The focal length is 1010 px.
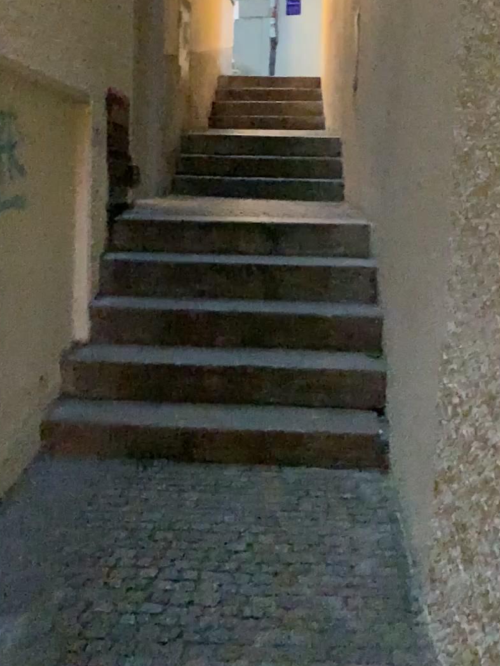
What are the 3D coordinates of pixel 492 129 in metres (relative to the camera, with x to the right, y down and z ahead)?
(0.48, -0.41, 2.00)

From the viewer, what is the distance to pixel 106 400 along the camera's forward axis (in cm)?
422

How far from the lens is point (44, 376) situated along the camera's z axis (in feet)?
13.7

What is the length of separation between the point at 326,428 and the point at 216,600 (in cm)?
120

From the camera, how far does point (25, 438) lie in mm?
3963

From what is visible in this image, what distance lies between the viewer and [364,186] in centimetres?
492

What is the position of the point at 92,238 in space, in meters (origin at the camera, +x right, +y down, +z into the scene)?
(-0.75, -0.45, 4.78)

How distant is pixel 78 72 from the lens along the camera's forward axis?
4211 mm

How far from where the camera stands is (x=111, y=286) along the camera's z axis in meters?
4.83

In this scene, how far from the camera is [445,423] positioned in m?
2.47

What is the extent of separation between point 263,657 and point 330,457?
151 centimetres

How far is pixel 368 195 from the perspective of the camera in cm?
466

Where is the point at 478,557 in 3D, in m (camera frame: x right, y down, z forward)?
(0.44, 0.43, 2.02)

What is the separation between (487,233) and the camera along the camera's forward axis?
81.3 inches
